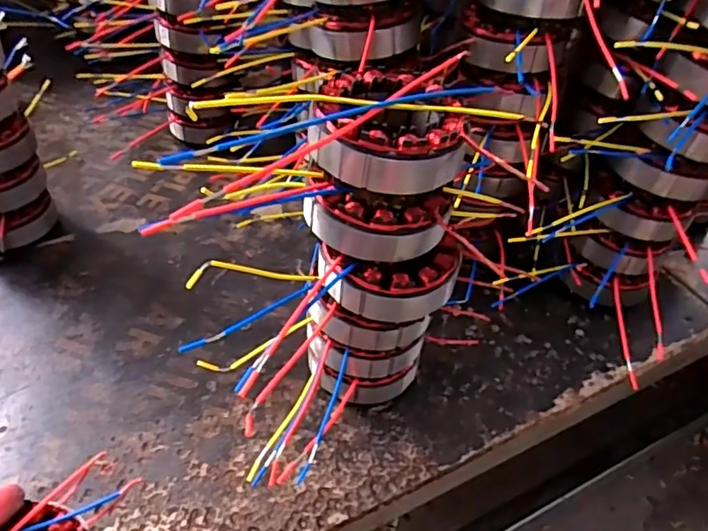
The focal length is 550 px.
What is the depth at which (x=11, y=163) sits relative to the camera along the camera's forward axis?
0.485 m

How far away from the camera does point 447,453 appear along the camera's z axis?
407mm

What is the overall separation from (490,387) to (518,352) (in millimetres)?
49

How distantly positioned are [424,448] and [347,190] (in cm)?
21.3

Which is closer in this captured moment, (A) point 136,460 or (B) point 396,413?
(A) point 136,460

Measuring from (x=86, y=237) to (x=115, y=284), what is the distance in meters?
0.079

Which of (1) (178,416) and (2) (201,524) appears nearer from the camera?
(2) (201,524)

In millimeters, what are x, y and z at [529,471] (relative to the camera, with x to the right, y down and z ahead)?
(297, 348, 939)

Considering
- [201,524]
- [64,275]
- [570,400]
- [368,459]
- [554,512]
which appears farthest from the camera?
[554,512]

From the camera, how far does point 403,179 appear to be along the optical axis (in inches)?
12.00

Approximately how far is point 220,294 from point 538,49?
0.333 meters

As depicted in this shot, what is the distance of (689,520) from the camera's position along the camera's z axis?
3.012 ft

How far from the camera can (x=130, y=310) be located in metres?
0.482

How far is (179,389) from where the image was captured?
0.431 meters

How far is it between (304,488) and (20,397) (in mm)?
225

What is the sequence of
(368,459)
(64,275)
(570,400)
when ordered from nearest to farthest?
(368,459), (570,400), (64,275)

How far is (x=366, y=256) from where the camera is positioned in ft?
1.036

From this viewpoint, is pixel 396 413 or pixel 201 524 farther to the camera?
pixel 396 413

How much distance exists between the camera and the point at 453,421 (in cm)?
42.7

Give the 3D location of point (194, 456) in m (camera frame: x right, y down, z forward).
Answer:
(-0.113, 0.135, 0.394)

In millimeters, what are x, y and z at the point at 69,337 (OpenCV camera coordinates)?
(-233, 59, 455)

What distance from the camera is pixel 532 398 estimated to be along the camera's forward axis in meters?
0.444

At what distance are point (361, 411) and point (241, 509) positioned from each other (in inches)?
4.37
